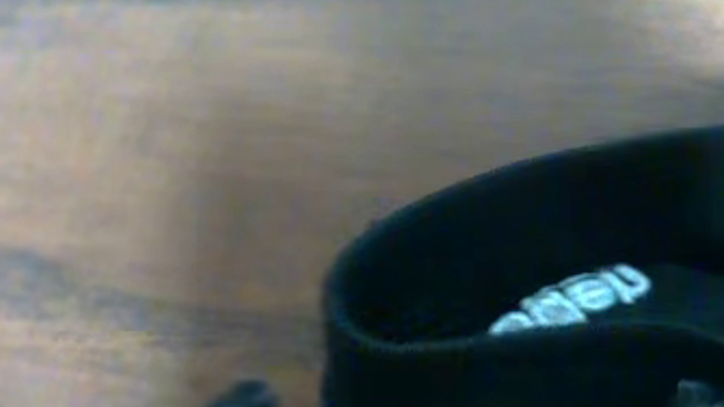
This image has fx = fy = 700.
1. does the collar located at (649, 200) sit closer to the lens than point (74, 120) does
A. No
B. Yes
B. Yes
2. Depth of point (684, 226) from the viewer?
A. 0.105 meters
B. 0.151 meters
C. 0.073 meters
A. 0.105 meters
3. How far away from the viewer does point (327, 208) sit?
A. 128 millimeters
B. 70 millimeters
A. 128 millimeters
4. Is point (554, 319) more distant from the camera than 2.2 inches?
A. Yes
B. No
A. Yes
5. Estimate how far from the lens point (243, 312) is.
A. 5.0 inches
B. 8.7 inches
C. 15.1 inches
A. 5.0 inches
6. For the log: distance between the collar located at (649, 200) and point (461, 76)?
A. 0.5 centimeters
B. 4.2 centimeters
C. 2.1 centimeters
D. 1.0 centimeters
B. 4.2 centimeters
